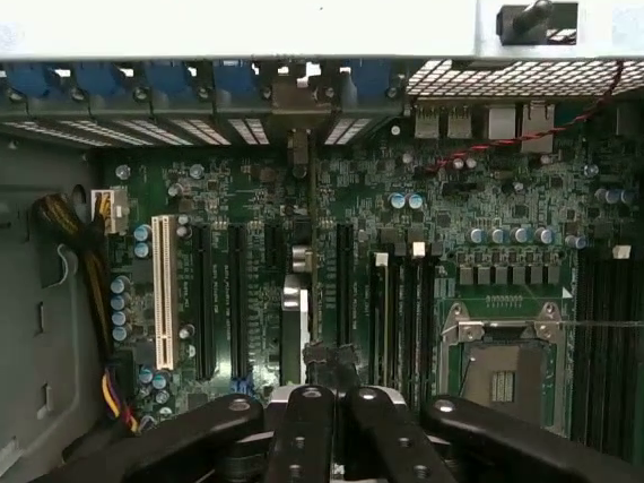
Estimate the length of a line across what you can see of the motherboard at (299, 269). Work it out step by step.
Actual size ≈ 31.1 cm
Edges: (111, 260), (638, 286)
Size in pixels = sqrt((638 - 111)^2 + (286 - 260)^2) = 528 px
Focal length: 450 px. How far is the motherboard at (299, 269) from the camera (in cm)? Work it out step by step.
Distance = focal length * actual size / size in pixels = 450 * 31.1 / 528 = 26.5 cm
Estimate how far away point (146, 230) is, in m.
0.25
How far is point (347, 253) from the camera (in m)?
0.25
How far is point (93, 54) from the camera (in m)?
0.10
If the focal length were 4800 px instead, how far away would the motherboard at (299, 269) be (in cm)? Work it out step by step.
Distance = focal length * actual size / size in pixels = 4800 * 31.1 / 528 = 282.7 cm
